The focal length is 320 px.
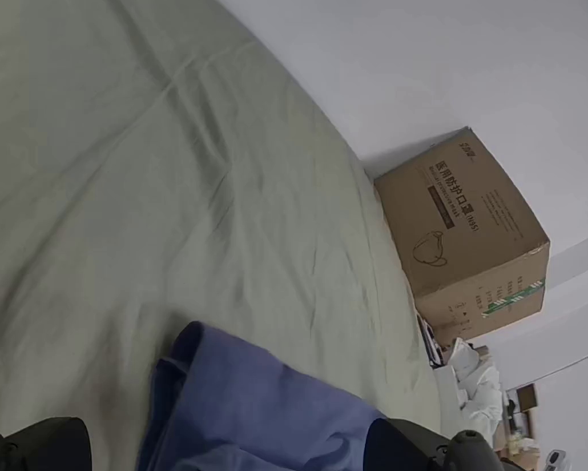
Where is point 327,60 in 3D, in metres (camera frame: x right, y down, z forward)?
(0.131, -0.583, 1.003)

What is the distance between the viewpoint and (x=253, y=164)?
377mm

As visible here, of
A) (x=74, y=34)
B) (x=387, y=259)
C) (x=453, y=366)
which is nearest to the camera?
(x=74, y=34)

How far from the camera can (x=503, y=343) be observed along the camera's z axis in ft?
8.250

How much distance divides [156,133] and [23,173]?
0.130 meters

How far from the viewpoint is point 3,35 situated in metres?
0.143

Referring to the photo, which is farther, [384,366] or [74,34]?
[384,366]

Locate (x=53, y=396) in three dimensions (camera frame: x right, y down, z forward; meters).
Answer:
(-0.097, 0.066, 0.096)

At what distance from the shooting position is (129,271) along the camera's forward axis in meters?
0.164

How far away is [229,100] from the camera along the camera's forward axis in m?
0.419

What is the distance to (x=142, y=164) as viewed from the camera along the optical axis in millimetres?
214

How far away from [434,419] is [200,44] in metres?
0.950

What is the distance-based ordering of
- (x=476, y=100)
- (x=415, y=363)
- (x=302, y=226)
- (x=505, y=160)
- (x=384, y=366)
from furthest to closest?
1. (x=505, y=160)
2. (x=476, y=100)
3. (x=415, y=363)
4. (x=384, y=366)
5. (x=302, y=226)

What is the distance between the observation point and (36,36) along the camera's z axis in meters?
0.172

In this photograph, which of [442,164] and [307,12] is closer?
[307,12]

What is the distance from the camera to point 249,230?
0.296 m

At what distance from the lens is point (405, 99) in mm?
1126

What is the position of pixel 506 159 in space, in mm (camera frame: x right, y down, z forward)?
(1013, -378, 1335)

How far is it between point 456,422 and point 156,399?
920 millimetres

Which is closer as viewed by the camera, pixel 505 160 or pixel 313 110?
pixel 313 110

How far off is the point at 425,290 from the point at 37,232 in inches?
40.82

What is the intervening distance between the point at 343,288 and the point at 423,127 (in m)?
1.032

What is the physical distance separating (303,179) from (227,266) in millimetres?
300
